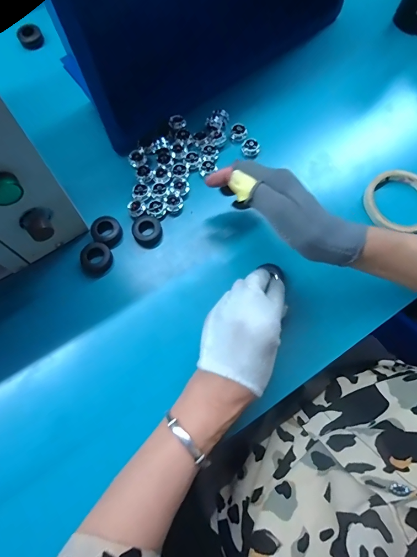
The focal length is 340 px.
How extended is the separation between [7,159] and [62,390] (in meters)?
0.25

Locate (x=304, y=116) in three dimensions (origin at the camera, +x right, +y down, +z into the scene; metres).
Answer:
(0.186, -0.314, 0.650)

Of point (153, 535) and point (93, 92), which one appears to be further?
point (93, 92)

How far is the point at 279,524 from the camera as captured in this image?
26.8 centimetres

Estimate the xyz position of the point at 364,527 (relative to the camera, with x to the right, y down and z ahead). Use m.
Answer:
(0.095, 0.151, 0.204)

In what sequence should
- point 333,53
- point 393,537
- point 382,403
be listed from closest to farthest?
point 393,537 < point 382,403 < point 333,53

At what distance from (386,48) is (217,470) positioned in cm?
72.3

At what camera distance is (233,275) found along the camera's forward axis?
0.42 m

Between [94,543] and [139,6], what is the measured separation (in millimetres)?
807

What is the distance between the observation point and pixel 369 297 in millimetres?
410

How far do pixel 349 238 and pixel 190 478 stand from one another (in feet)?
0.89

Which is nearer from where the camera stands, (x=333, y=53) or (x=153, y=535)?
(x=153, y=535)

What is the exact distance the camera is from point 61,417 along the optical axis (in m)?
0.38

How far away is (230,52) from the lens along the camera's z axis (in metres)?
0.62

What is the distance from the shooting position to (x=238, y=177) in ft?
1.13

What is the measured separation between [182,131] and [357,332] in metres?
0.36

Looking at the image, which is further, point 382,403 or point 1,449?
point 1,449

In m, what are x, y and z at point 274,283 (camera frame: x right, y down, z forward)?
(0.073, 0.005, 0.369)

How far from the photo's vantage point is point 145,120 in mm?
732

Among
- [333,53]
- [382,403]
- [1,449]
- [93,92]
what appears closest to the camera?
[382,403]

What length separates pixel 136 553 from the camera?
0.28m

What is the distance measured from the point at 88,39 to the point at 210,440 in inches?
29.68

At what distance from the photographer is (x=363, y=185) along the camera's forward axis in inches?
17.97
